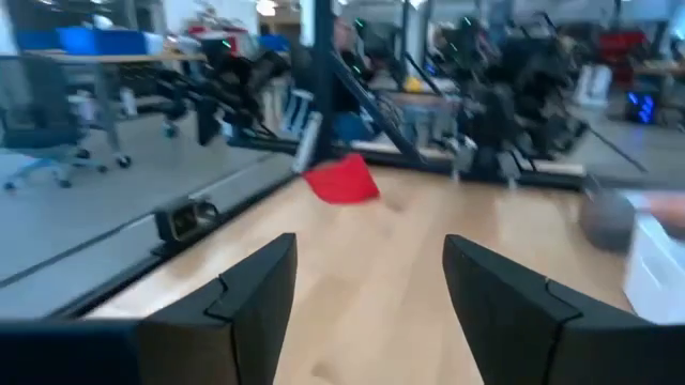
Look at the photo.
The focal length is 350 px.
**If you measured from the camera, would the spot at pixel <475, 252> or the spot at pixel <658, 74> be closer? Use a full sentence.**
Between the spot at pixel <475, 252> and the spot at pixel <658, 74>, the one that comes first in depth is the spot at pixel <475, 252>.

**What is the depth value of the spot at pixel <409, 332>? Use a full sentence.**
The range from the camera to the spot at pixel <409, 332> is 0.32m.

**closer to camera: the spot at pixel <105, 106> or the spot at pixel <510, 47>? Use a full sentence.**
Of the spot at pixel <105, 106> and the spot at pixel <510, 47>, the lower depth value goes to the spot at pixel <510, 47>.

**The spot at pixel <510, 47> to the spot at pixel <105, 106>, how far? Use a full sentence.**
Between the spot at pixel <510, 47> and the spot at pixel <105, 106>, the distance is 3.89m.

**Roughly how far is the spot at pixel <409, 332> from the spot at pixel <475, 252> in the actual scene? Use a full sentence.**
The real-world distance between the spot at pixel <409, 332> and the spot at pixel <475, 252> is approximately 0.26m.

